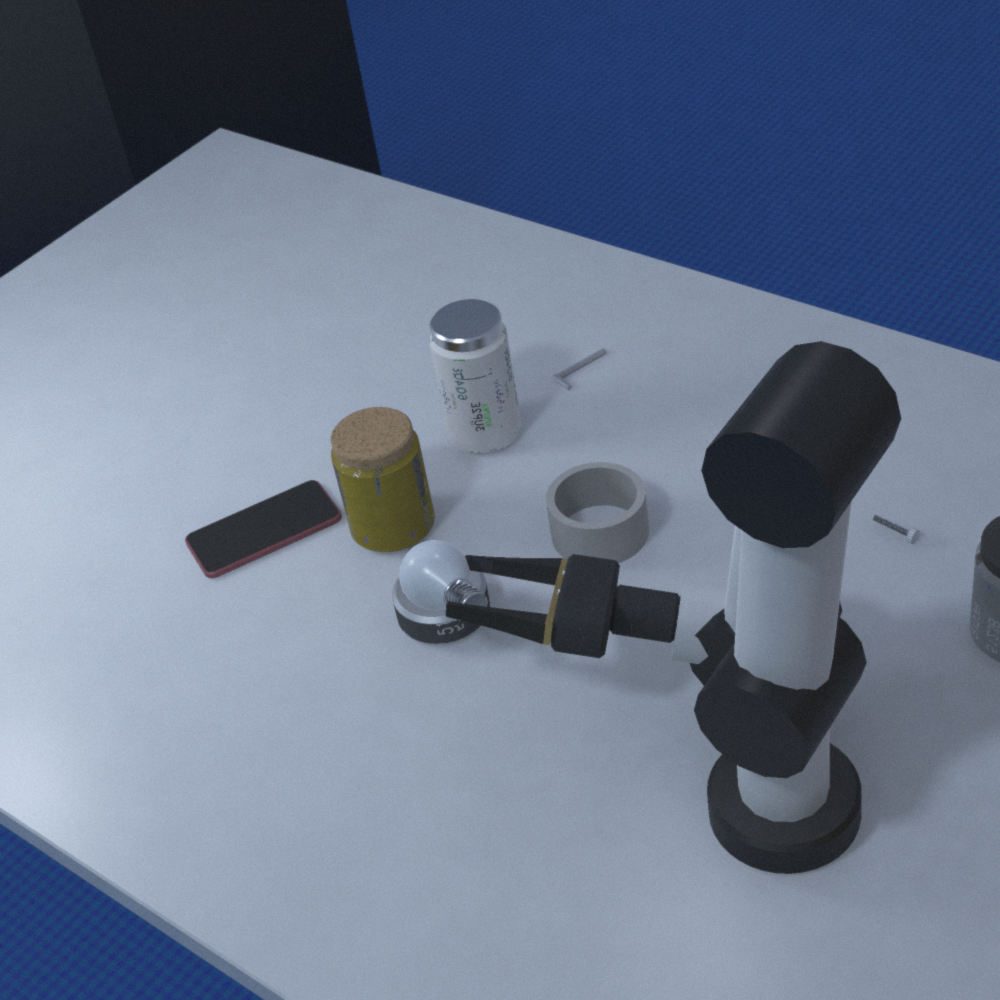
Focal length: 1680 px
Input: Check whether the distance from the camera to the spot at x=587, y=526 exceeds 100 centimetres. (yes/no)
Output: Yes
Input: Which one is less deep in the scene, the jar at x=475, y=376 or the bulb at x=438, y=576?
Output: The bulb
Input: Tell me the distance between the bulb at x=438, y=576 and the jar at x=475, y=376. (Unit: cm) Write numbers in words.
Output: Thirty-two centimetres
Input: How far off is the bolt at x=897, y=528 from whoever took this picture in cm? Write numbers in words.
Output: One hundred fifty-two centimetres
